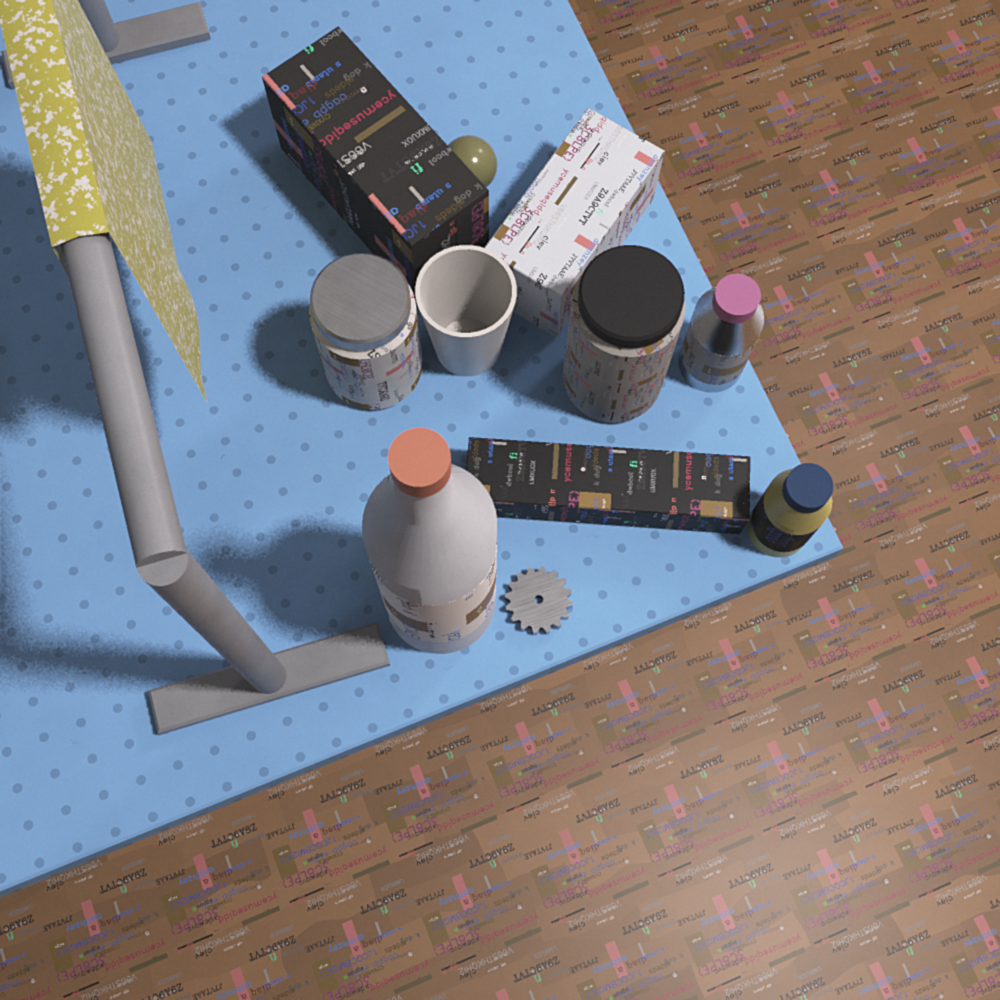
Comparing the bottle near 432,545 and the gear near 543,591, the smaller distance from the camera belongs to the bottle.
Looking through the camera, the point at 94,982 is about 67.5 inches away.
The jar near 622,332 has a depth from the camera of 32.5 inches.
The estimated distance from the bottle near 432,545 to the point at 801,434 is 52.9 inches.
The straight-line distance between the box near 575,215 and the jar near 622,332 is 5.8 inches.
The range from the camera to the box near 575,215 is 36.7 inches.
